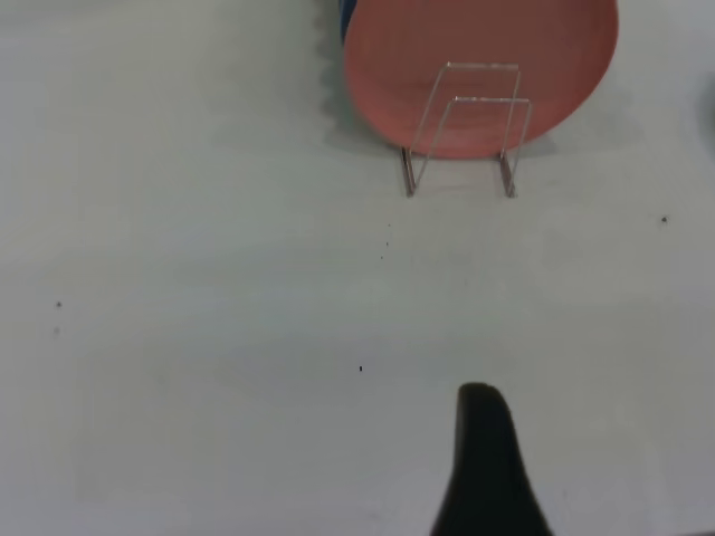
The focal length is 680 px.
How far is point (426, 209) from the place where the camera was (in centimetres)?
55.1

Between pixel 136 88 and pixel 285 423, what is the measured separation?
1.074ft

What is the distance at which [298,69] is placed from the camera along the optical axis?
0.62m

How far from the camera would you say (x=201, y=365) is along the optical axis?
1.531 feet

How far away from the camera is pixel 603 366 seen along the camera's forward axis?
0.49 metres

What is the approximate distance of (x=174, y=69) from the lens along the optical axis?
607 mm

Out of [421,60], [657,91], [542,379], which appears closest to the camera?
[542,379]

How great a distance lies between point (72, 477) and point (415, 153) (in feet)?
1.16

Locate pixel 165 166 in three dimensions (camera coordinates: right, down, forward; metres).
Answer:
(-0.160, -0.088, 0.552)

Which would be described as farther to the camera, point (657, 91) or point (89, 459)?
point (657, 91)

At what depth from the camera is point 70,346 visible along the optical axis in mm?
467

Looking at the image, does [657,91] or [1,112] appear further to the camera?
[657,91]

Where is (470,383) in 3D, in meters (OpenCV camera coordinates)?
(0.073, 0.075, 0.475)

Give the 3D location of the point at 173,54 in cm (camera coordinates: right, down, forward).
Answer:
(-17.1, -19.9, 61.6)

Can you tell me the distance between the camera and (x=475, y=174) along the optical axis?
0.57 metres

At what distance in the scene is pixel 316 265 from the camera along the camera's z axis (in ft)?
1.69

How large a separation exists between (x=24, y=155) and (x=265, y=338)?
25.2 cm

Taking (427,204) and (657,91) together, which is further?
(657,91)

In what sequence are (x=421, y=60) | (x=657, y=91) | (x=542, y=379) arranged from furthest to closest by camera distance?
(x=657, y=91)
(x=421, y=60)
(x=542, y=379)

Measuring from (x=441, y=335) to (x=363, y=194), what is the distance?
0.450 feet

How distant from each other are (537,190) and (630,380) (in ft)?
0.57

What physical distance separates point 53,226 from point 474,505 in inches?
19.55

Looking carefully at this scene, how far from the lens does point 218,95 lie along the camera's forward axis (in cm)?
59.5
